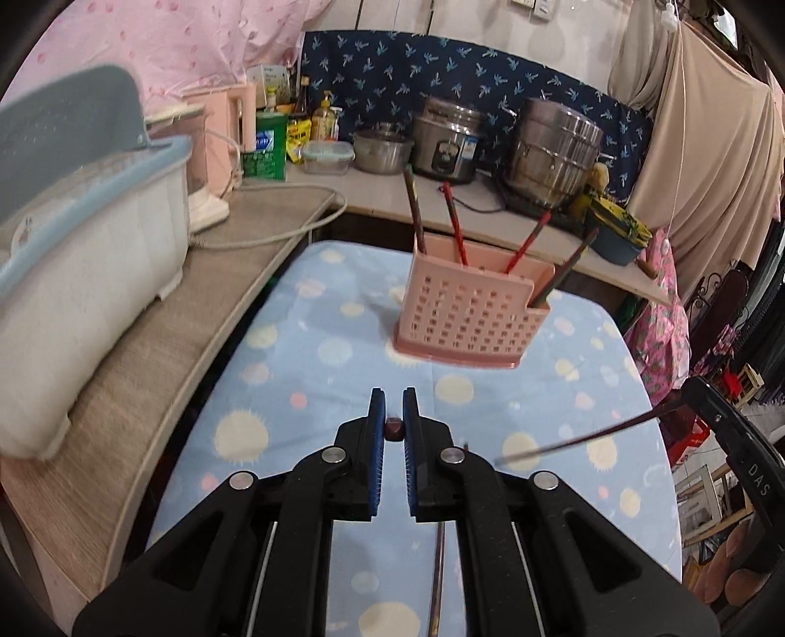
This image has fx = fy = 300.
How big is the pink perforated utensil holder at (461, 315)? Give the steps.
Actual size ≈ 15.9 cm
Edges: (462, 364), (489, 246)
Size in the image = √((489 - 462)² + (364 - 246)²) = 121 px
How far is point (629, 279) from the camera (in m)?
0.685
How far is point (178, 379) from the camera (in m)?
0.238
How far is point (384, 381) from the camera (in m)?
0.359
